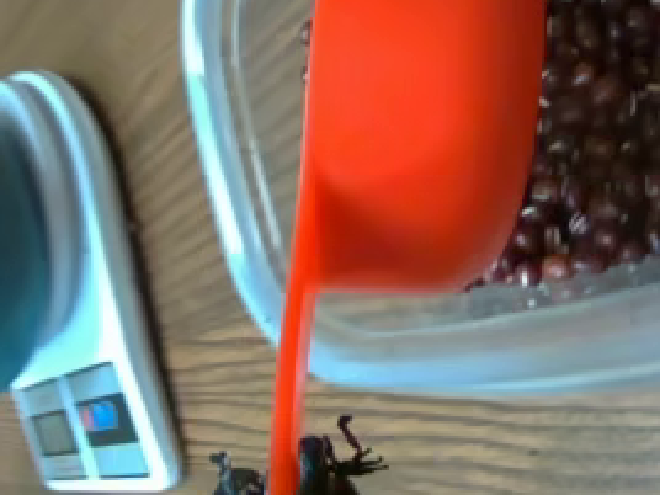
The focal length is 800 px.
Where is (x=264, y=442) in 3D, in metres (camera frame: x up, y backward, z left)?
(-0.076, -0.315, 0.026)

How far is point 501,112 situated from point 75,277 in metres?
0.308

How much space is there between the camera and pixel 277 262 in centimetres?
18.1

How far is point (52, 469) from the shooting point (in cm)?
45.0

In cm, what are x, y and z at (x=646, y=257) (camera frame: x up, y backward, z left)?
(-0.2, -16.0, -6.3)

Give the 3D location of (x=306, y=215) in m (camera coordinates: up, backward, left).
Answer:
(0.004, -0.096, 0.003)

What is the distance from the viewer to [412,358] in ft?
0.480

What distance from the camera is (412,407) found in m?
0.251

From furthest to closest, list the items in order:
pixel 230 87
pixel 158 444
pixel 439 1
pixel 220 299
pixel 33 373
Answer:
pixel 33 373 → pixel 158 444 → pixel 220 299 → pixel 230 87 → pixel 439 1

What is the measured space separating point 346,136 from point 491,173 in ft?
0.063

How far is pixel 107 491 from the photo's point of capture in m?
0.403

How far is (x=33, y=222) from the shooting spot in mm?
349

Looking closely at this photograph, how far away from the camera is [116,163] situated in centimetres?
38.7

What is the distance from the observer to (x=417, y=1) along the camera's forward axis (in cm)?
9.4

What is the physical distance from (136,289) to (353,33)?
29.2 centimetres

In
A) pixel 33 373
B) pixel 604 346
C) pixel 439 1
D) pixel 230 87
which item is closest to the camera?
pixel 439 1

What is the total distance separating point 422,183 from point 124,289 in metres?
0.286

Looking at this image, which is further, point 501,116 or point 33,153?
point 33,153

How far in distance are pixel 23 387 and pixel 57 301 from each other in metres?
0.117

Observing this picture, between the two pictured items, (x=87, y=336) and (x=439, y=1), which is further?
(x=87, y=336)

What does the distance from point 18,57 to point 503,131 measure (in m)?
0.439

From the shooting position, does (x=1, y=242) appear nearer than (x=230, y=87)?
No

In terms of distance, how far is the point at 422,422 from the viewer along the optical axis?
248mm
